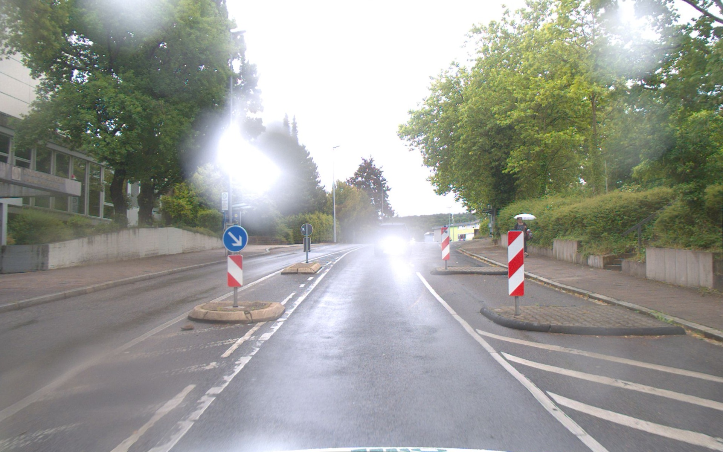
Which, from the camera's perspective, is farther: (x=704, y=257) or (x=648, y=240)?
(x=648, y=240)

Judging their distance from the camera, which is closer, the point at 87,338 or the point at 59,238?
the point at 87,338

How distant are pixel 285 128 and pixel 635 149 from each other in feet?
189

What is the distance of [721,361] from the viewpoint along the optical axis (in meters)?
6.82

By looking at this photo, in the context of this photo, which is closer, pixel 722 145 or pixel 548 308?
pixel 548 308

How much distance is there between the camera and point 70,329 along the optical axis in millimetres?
8808

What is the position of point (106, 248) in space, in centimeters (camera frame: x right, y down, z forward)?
(-991, 95, 2311)

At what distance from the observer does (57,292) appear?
500 inches

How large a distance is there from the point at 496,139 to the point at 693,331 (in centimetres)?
2935

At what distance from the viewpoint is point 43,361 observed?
6.87 metres

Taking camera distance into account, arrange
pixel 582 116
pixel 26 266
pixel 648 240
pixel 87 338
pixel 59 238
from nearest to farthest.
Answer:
pixel 87 338 → pixel 648 240 → pixel 26 266 → pixel 59 238 → pixel 582 116

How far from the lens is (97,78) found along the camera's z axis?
23363 mm

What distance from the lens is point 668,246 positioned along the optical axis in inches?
560

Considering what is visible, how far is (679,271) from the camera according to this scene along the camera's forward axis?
13768 millimetres

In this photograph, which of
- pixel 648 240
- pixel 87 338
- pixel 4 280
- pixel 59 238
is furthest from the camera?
pixel 59 238

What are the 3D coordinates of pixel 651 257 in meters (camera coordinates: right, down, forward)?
(7.07, 0.83, 15.14)

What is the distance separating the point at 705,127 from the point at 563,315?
278 inches

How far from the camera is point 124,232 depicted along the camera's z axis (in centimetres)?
2475

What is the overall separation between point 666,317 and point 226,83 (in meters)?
20.1

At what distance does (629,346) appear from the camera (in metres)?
7.73

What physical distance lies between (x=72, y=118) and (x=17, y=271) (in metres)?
6.13

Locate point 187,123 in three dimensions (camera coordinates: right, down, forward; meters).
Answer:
(-7.04, -3.68, 23.81)

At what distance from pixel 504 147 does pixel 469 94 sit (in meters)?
4.52
